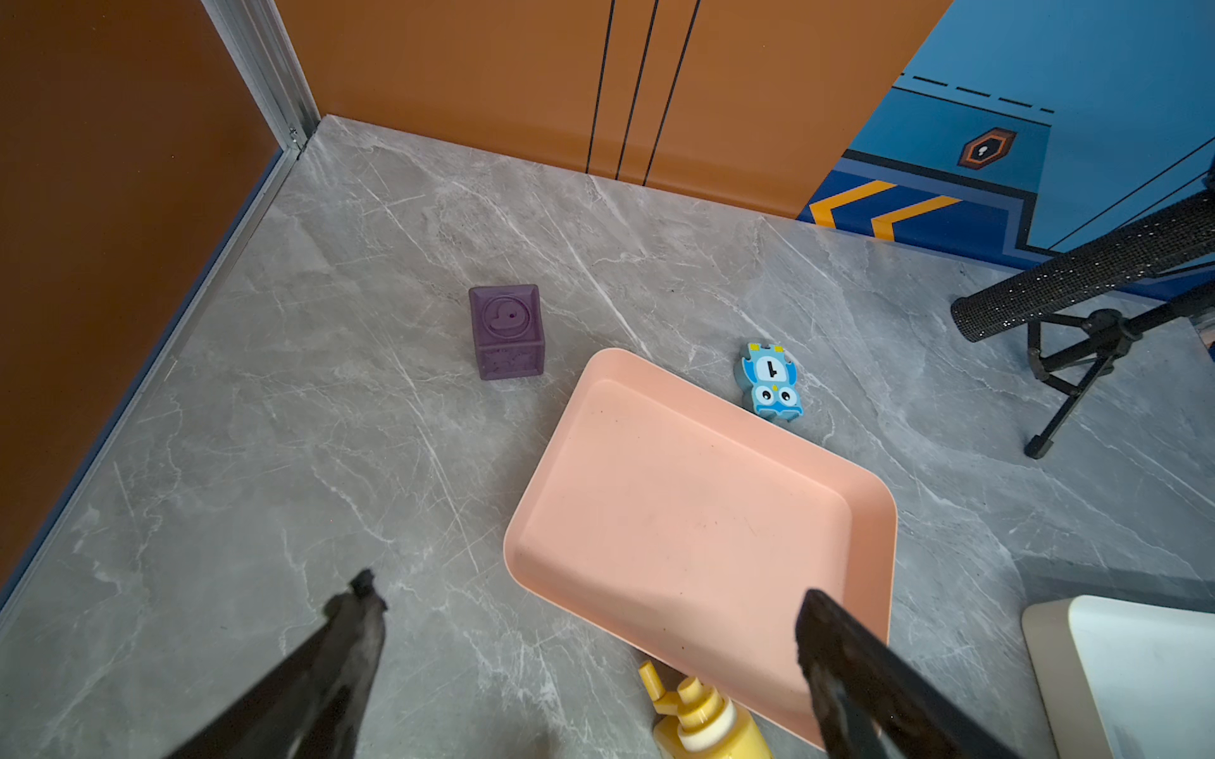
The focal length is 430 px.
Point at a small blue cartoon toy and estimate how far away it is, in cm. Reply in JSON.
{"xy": [766, 370], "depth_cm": 39.4}
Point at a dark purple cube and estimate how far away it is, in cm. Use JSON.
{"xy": [508, 333], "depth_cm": 33.4}
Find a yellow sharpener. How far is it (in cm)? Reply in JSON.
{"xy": [706, 728], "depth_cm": 22.4}
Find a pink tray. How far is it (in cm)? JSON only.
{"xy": [685, 515], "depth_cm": 34.6}
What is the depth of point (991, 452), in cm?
41.7
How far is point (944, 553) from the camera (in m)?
0.367
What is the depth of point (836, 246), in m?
0.506
